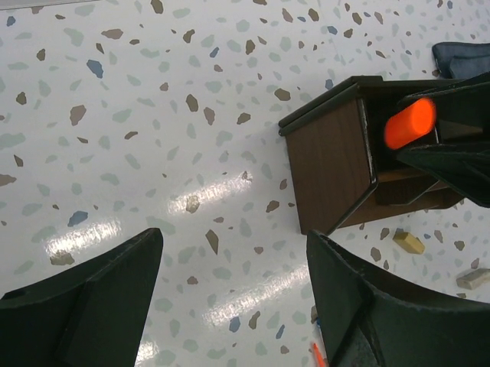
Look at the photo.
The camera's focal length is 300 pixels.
The orange highlighter seen at (414, 122) and the tan eraser seen at (410, 244) sit about 22.8 cm from each other.
The estimated depth of the tan eraser seen at (410, 244) from the camera is 37.4 cm.
The orange highlighter seen at (414, 122) measures 2.2 cm across.
Looking through the camera, the orange highlighter seen at (414, 122) is about 20.1 cm away.
